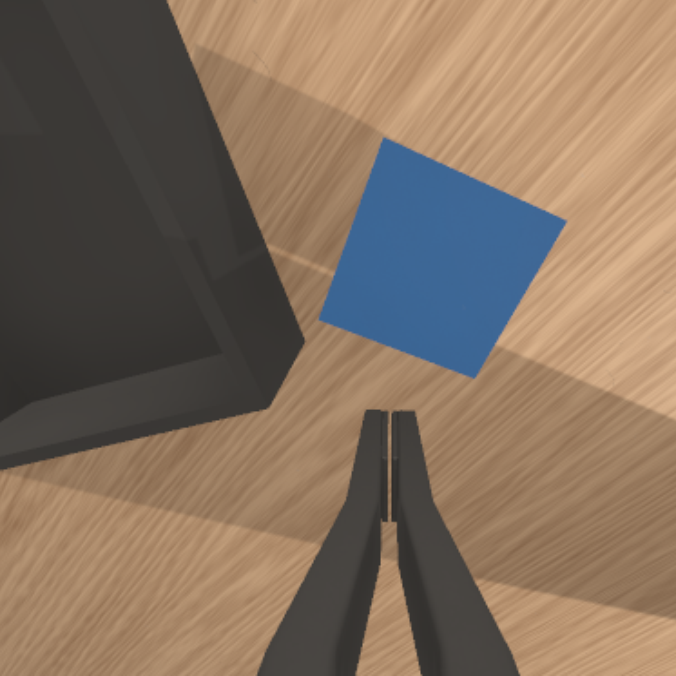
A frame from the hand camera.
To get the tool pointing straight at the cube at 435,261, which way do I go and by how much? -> Right by 0.010 meters, then up by 0.053 meters
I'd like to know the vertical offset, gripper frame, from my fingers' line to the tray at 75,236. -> Up by 0.050 meters
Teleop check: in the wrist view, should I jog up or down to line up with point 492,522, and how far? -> Down by 0.087 meters
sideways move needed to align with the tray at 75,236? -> Left by 0.108 meters
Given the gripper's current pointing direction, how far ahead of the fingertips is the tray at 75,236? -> 0.043 meters
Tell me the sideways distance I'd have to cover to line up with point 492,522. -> Right by 0.050 meters
